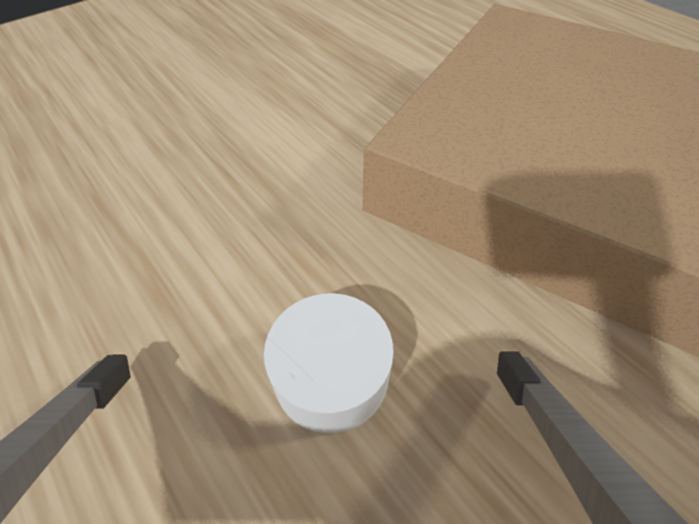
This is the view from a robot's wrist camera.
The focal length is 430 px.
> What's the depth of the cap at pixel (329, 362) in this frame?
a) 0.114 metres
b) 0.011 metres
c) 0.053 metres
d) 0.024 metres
a) 0.114 metres
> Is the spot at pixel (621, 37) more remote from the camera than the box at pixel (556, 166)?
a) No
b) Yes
b) Yes
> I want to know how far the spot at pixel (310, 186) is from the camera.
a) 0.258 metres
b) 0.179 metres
b) 0.179 metres
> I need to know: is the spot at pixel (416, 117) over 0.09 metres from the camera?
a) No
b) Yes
b) Yes
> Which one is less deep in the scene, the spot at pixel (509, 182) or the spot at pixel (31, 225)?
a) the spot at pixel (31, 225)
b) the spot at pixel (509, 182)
b) the spot at pixel (509, 182)
